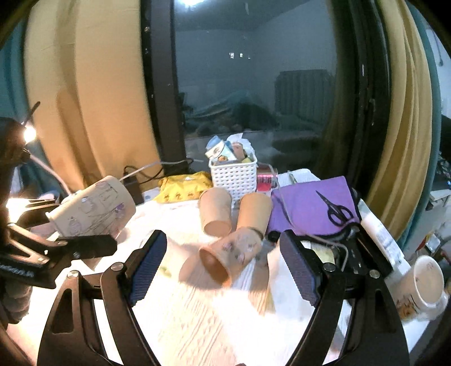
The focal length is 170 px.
For a robot that picked up the purple cloth at 306,207, which way would it carry it to reach the cup, left or right in the frame?
left

To bring the purple cloth at 306,207 to the yellow bag at 185,187, should the robot move it toward the left or the right side of the image?
left

Is the cup under 4 centimeters across? Return a boolean.
False

Compared with the purple cloth at 306,207, is the white basket at 238,178 on the right or the left in the picture?
left

